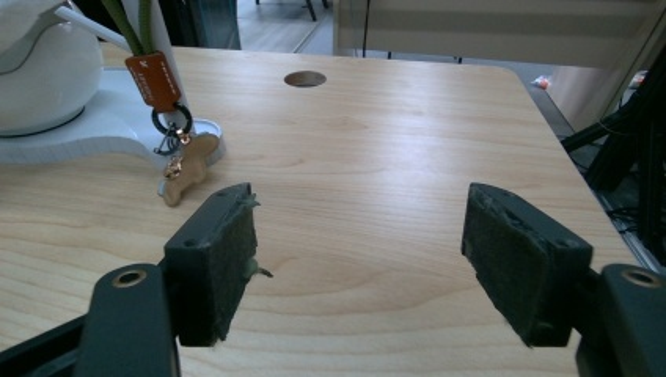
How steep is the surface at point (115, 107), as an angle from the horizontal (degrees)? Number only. 1
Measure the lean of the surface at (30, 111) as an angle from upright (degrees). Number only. 26
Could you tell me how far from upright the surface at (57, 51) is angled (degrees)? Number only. 3
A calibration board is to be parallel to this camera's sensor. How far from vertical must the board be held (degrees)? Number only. 40
